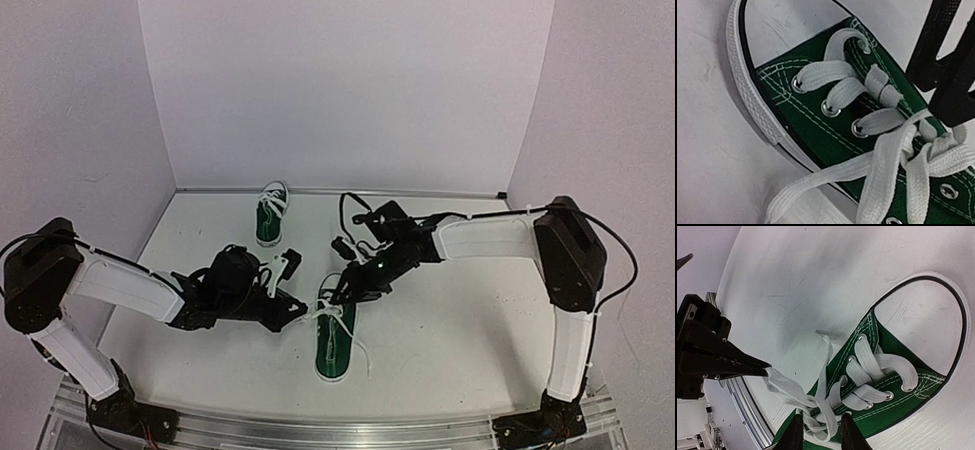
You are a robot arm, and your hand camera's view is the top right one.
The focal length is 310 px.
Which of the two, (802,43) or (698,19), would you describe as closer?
(802,43)

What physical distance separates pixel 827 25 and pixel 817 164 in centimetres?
7.5

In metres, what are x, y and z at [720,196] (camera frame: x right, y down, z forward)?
(-0.059, 0.047, 0.158)

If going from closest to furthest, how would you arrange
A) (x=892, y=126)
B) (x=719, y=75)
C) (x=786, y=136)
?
(x=892, y=126) → (x=786, y=136) → (x=719, y=75)

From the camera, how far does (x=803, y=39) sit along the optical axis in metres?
0.15

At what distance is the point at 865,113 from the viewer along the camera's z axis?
14.6 centimetres

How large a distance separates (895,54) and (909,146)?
12.1 centimetres

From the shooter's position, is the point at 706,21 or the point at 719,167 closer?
the point at 719,167

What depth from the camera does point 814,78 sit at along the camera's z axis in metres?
0.14

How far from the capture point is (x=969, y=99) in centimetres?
10.0

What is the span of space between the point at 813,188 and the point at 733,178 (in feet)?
0.15

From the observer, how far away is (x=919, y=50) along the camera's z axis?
128mm

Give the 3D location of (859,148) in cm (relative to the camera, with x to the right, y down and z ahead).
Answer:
(1.6, 1.7, 14.5)

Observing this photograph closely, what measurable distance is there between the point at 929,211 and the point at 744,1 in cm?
14.5

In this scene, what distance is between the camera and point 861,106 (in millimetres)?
146

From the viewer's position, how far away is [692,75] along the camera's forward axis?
17.7cm

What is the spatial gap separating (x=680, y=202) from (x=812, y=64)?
10.4cm

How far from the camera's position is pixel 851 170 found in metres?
0.14

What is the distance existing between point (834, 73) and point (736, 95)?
7.0 centimetres

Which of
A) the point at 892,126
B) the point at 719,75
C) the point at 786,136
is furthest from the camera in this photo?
the point at 719,75

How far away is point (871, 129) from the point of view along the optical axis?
0.456ft

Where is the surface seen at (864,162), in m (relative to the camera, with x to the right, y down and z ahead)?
(0.017, 0.023, 0.136)

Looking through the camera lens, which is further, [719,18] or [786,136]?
[719,18]
